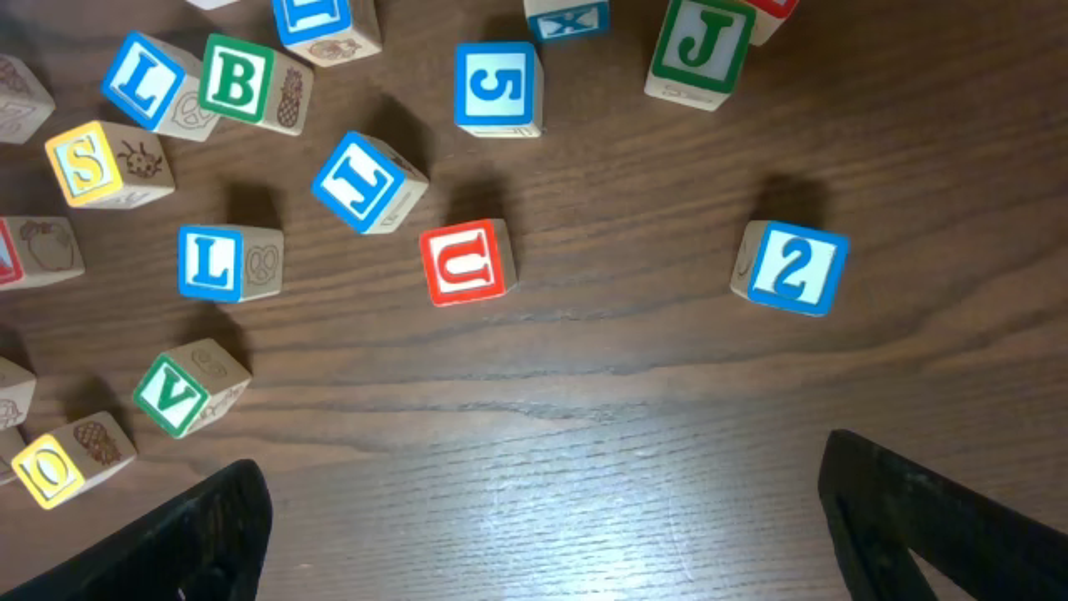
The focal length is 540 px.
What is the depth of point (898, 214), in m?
0.214
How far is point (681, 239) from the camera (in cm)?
22.7
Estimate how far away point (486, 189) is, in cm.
23.6
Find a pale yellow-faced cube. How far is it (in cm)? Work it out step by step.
Pixel: (109, 161)
Opposite edges: (94, 122), (125, 207)
Span in the image = sqrt((125 - 94)**2 + (207 - 122)**2) = 90 px
Actual span ~ 3.8 cm
Distance = focal length * actual span / span in the image = 540 * 3.8 / 90 = 22.8 cm
